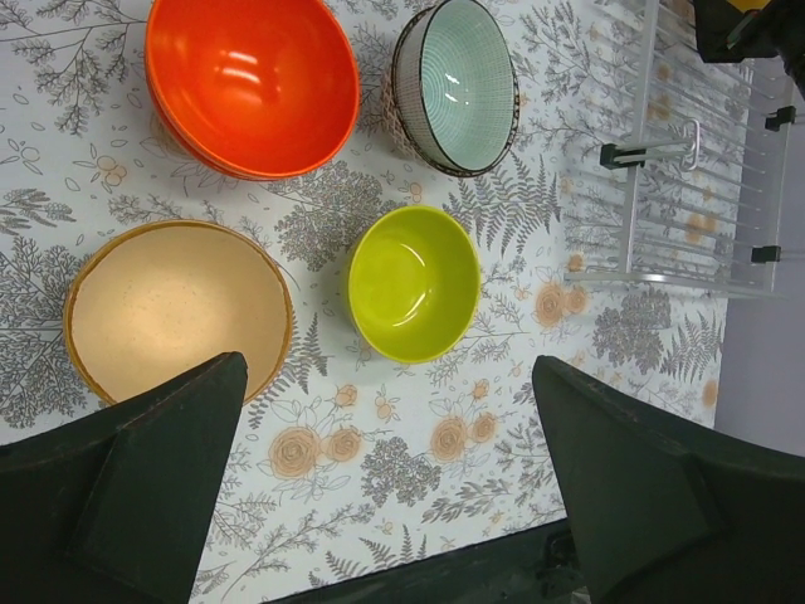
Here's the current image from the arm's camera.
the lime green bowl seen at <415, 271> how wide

10.2cm

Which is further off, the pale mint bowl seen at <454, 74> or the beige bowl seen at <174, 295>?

The pale mint bowl

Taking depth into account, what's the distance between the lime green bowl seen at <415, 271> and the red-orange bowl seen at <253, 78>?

18.6cm

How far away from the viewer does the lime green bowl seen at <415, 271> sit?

40.1cm

